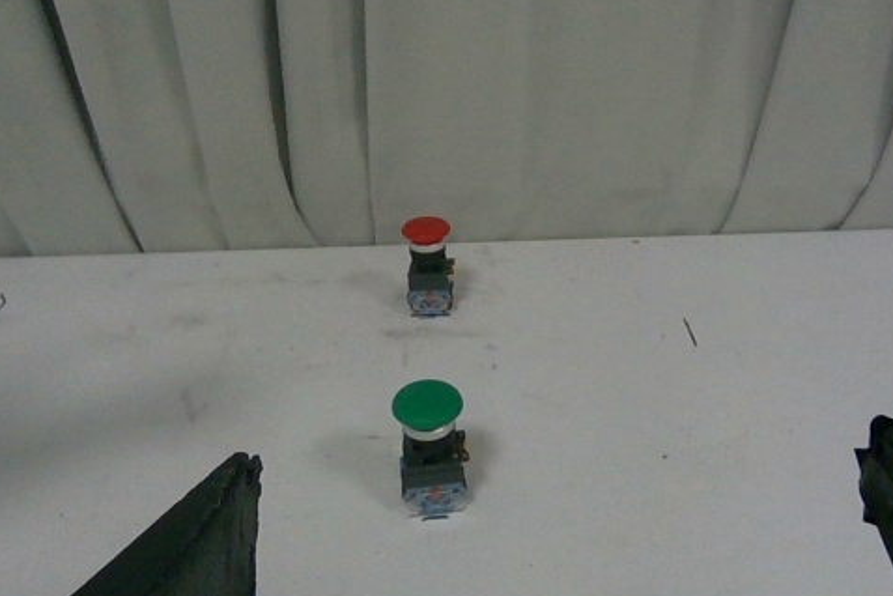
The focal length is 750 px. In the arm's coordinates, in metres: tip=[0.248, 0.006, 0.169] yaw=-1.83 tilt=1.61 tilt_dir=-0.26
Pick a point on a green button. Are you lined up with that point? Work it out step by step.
Green button: pixel (428, 406)
Going straight down, the gripper lands: below the image
Error right in the image ≈ -0.037 m
Error up in the image ≈ 0.241 m
Image right, in the arm's axes = (cos(yaw), sin(yaw)) = (cos(-1.83), sin(-1.83)) = (-0.256, -0.967)
Image up, in the arm's axes = (-sin(yaw), cos(yaw)) = (0.967, -0.256)
Move = error right × image right + error up × image up = -0.037 × (-0.256, -0.967) + 0.241 × (0.967, -0.256) = (0.243, -0.026) m
New position = tip + move = (0.248, 0.006) + (0.243, -0.026) = (0.491, -0.020) m
Distance to move = √(0.243² + (-0.026)²) = 0.244 m
Lined up (within 0.02 m)? 0.244 ≥ 0.02, so no
